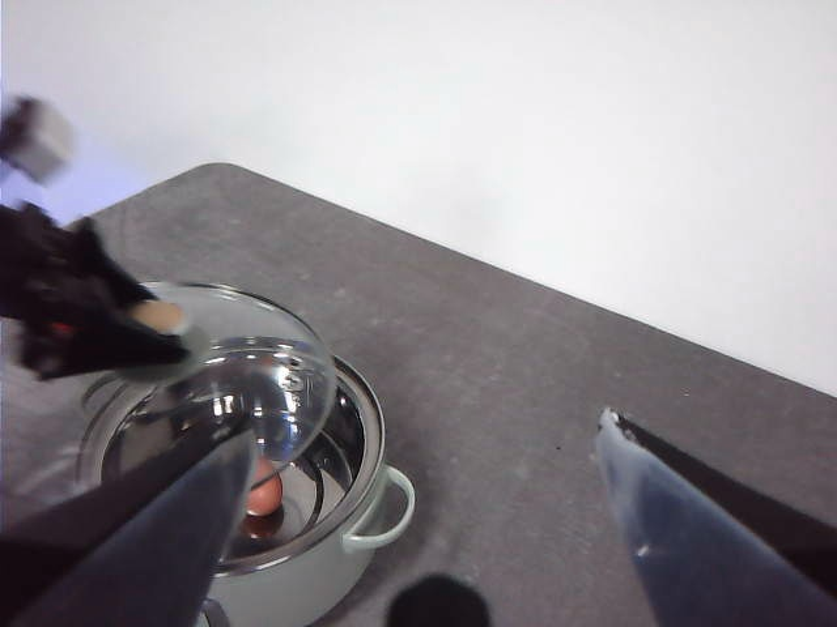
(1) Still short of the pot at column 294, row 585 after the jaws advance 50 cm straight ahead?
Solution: No.
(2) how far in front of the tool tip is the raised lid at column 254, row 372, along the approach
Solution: It's 36.9 cm.
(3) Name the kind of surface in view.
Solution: A dark grey tabletop
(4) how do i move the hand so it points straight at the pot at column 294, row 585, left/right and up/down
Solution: Slide 9.5 cm left and 26.5 cm down.
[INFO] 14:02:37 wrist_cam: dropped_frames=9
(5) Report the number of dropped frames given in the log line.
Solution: The log line reports 9 dropped frames.
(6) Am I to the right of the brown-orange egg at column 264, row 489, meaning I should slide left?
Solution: Yes.
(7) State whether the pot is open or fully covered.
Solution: Partly open
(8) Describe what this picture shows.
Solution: A gripper at the left holds a clear lid tilted over a pale pot with a rounded reddish-brown item inside, on a dark grey surface.
